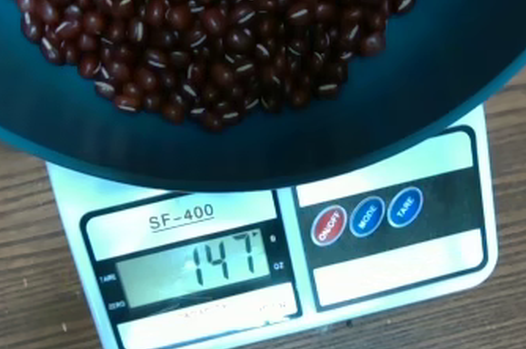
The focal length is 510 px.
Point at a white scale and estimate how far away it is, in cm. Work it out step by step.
Location: (219, 271)
Endpoints: (77, 269), (493, 213)
Size in the image = √((493 - 77)² + (269 - 213)²) = 420 px
True size ≈ 15.2 cm
Distance = focal length · true size / size in the image = 510 · 15.2 / 420 = 18.5 cm
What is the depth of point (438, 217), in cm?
18.9
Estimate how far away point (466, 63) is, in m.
0.12
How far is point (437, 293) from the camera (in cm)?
19.5
